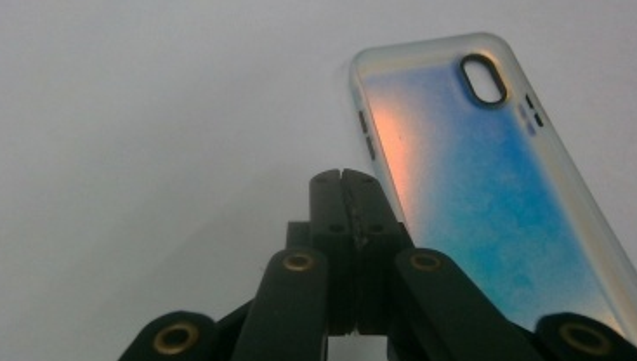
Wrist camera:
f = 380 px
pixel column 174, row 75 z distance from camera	17 centimeters
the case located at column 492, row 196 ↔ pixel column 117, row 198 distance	15 centimeters
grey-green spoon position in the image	no grey-green spoon in view
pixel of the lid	no lid in view
